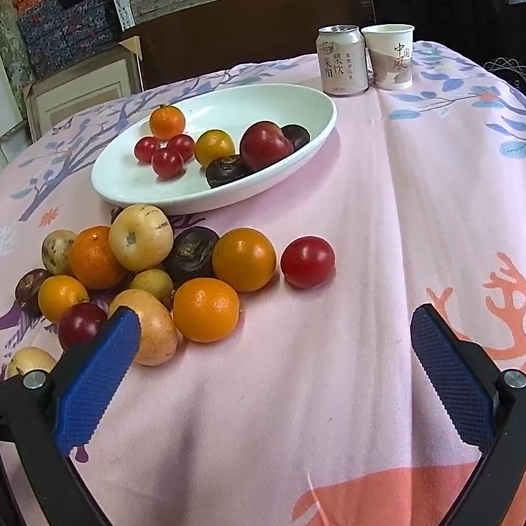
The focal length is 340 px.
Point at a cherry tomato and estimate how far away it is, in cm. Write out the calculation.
Location: (309, 259)
Endpoints: (283, 274), (332, 249)
Apparent span = sqrt((332 - 283)**2 + (274 - 249)**2) = 55 px
Physical span ~ 3.1 cm
Distance = focal length * physical span / apparent span = 340 * 3.1 / 55 = 19.2 cm
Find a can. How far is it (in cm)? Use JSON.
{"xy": [340, 45], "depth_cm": 38.5}
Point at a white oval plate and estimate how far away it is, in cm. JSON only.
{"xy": [123, 182], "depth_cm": 32.6}
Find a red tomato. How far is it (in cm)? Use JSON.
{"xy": [148, 144], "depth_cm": 34.7}
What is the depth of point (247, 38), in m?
1.086
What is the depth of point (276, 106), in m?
0.397
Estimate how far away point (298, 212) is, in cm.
25.6
